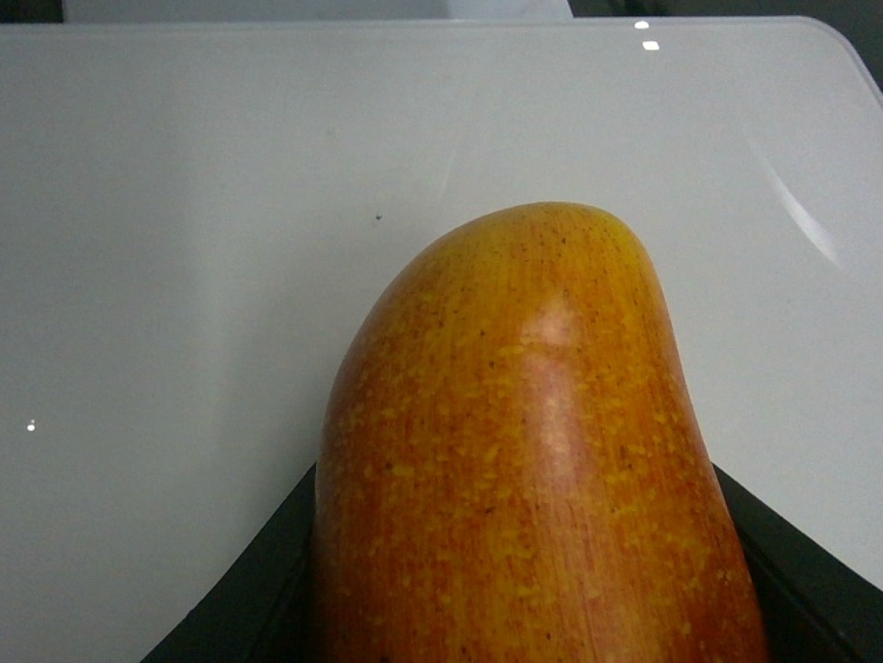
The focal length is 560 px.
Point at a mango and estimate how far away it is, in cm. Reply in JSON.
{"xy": [524, 456], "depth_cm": 5.9}
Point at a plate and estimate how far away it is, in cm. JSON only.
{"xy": [209, 209], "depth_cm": 13.2}
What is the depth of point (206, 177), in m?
0.135
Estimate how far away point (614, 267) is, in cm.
7.4
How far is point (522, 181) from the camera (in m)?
0.152
